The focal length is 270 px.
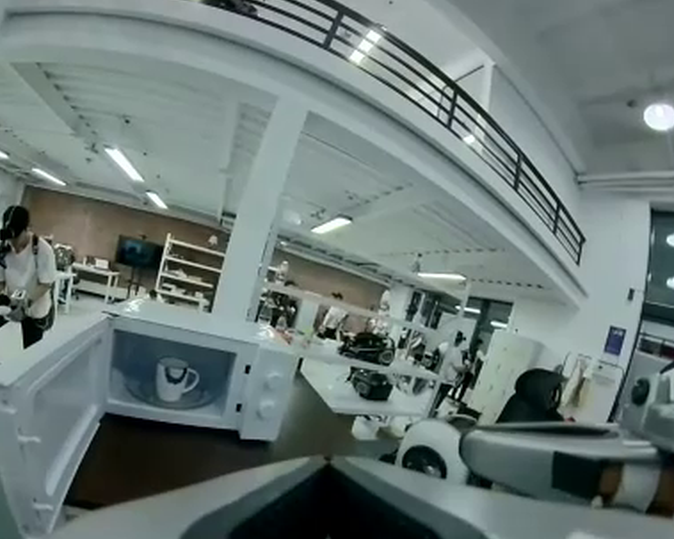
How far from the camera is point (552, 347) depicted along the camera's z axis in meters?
3.941

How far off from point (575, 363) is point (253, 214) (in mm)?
5062

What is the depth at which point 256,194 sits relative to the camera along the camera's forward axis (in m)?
1.583

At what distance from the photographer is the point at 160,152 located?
3.265 metres

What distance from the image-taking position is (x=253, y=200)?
1.573 m

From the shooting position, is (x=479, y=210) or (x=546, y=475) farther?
(x=479, y=210)

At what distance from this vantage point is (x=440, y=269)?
5025 mm

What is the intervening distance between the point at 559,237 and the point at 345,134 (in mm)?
3855

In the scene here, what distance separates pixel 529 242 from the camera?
2.811 metres

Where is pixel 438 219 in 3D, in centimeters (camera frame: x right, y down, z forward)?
(128.9, -66.6, 341.5)

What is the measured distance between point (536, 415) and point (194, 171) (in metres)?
4.684

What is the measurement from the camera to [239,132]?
2603 millimetres

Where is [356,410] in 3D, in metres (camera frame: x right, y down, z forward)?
(0.171, 1.149, 2.001)

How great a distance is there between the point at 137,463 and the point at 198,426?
18.9cm

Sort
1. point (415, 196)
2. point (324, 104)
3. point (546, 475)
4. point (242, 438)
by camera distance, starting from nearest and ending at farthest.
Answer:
1. point (546, 475)
2. point (242, 438)
3. point (324, 104)
4. point (415, 196)

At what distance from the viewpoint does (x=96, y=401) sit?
378 millimetres

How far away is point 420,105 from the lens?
7.510ft

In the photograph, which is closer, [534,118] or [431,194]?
[431,194]

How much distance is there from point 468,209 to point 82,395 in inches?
106.53

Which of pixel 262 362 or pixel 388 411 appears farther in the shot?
pixel 388 411

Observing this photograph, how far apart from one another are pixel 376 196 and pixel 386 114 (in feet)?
4.793

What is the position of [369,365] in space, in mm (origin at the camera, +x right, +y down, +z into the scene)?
(260, 755, 2026)

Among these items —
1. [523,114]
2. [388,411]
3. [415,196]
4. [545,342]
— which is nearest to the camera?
[388,411]
